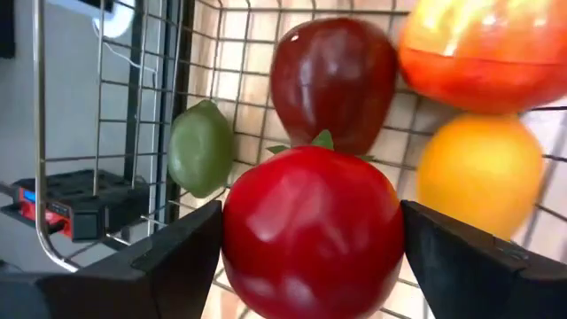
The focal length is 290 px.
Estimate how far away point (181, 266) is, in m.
0.071
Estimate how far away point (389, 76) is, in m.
0.149
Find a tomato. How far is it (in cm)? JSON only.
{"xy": [314, 222], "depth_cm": 8.3}
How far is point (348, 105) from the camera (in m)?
0.148
